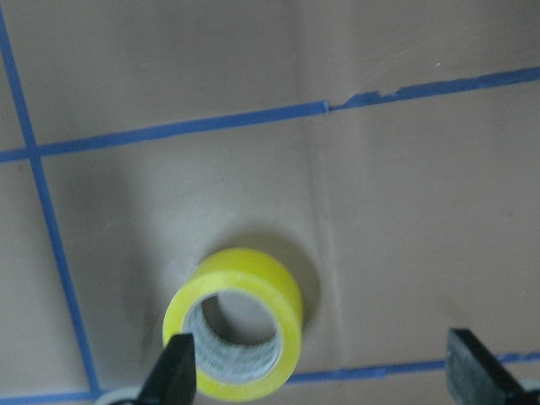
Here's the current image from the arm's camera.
In the pointing direction, the distance still to close between the jaws and the roll at (x=236, y=325) is 208 mm.
Relative to the gripper, the roll at (x=236, y=325) is on the left.
